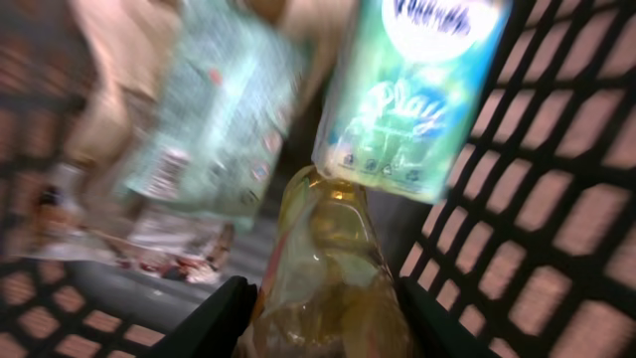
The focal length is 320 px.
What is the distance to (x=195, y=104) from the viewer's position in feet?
0.541

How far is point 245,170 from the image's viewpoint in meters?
0.188

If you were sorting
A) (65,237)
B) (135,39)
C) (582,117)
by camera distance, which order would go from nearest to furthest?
(582,117)
(135,39)
(65,237)

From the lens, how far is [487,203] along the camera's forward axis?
173 mm

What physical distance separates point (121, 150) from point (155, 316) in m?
0.144

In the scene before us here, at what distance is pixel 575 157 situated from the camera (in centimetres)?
13.4

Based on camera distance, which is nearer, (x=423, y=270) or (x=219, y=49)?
(x=219, y=49)

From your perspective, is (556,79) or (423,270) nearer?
(556,79)

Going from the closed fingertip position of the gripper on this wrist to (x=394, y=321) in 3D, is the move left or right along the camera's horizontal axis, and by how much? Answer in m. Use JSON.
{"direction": "right", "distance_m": 0.019}

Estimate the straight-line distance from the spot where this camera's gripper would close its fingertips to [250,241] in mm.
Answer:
156

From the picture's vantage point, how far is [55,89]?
17.4 cm

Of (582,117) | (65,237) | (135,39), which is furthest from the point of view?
(65,237)

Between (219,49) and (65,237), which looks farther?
(65,237)

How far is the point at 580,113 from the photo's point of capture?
0.456ft

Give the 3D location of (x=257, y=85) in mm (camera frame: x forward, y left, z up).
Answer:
(173, 33, 51)

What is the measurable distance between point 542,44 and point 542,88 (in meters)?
0.030

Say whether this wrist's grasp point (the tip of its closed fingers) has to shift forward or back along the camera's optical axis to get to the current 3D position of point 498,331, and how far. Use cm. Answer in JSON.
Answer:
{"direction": "forward", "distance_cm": 4.3}

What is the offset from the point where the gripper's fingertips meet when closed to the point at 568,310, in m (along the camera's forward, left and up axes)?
(0.019, -0.090, -0.013)

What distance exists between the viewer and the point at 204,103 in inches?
6.55

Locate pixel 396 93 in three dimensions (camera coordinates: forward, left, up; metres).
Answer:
(0.099, -0.024, 0.026)

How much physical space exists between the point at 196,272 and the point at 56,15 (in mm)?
171

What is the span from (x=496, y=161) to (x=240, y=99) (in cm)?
14.4

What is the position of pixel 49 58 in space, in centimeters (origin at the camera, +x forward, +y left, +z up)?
(16.4, 13.8, 6.2)

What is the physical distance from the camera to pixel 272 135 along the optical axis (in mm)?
187

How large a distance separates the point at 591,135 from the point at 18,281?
12.37 inches

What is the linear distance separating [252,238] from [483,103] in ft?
0.605

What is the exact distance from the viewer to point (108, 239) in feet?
0.621
